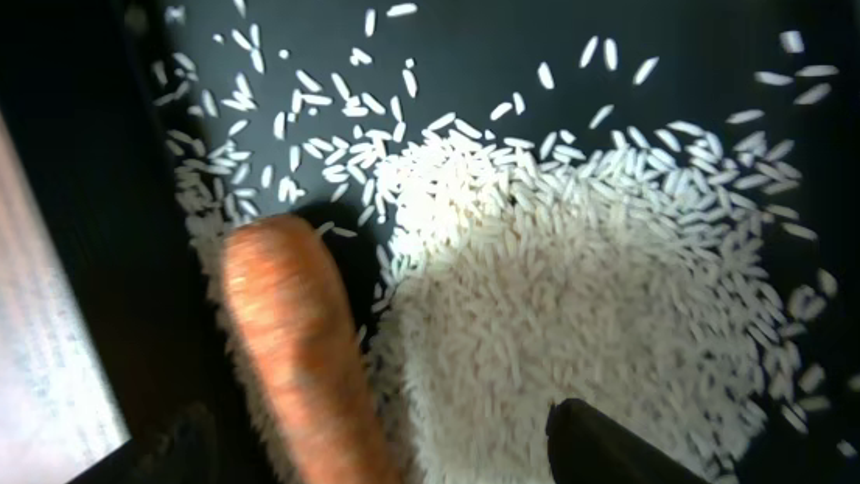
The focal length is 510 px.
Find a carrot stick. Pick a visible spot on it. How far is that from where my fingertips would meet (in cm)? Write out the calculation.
Where the fingertips would meet: at (371, 428), depth ≈ 9.5 cm
Carrot stick: at (285, 293), depth ≈ 11.3 cm
Ahead = object depth − fingertip depth = 11.3 − 9.5 = 1.8 cm
Right of the fingertips ≈ -1.9 cm
Down from the fingertips ≈ -2.4 cm
Straight-line distance = √(ahead² + right² + down²) = √(1.8² + (-1.9)² + (-2.4)²) = 3.6 cm
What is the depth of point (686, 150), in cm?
11.7
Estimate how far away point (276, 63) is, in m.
0.131
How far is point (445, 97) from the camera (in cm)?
12.5
